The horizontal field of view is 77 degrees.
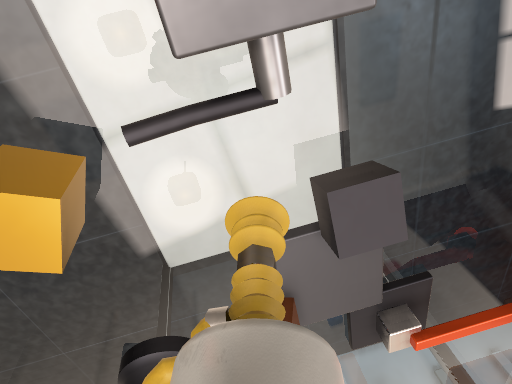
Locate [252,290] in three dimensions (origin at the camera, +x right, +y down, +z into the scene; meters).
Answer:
(-0.001, 0.028, 0.091)

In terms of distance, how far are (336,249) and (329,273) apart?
74mm

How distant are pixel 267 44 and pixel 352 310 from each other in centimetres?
27.8

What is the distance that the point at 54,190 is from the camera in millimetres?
168

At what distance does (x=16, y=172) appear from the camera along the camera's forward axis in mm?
173

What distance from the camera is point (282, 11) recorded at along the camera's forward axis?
0.110 m

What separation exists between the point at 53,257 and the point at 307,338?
0.169 meters

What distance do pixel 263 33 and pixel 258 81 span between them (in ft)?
0.100

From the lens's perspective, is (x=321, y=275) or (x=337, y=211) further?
(x=321, y=275)

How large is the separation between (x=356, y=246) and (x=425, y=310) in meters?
0.198

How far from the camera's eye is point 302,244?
263 millimetres

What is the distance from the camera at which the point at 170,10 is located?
10.4 centimetres

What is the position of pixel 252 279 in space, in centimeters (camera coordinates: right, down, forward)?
(-0.1, 2.5, 9.2)

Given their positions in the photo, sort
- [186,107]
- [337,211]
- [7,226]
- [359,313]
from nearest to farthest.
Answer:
1. [186,107]
2. [7,226]
3. [337,211]
4. [359,313]

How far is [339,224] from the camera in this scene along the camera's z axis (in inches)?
8.42

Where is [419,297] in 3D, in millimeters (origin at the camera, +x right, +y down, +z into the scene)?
(170, 110, 336)

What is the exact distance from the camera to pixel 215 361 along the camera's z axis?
0.062 meters

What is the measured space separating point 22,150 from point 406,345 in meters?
0.369

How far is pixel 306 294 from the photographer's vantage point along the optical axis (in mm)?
297

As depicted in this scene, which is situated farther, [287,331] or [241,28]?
[241,28]

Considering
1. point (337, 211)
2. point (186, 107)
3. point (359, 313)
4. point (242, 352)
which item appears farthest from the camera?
point (359, 313)

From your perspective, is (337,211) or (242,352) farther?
(337,211)

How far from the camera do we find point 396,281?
327 mm
